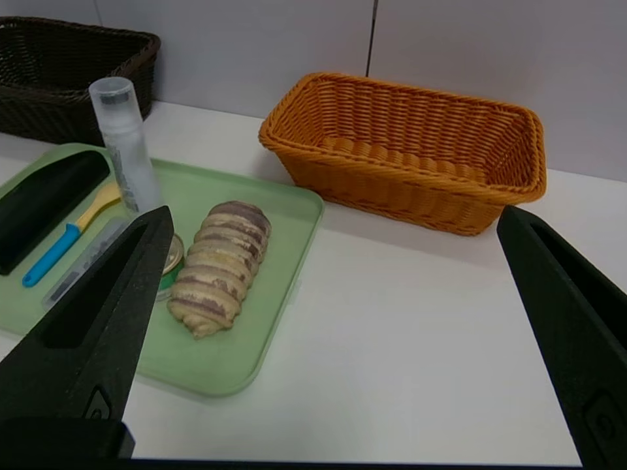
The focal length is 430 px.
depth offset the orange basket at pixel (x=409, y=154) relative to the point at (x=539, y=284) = 47.6 cm.
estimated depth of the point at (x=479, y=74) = 52.0 cm.
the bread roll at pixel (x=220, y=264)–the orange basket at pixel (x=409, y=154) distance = 32.7 cm.
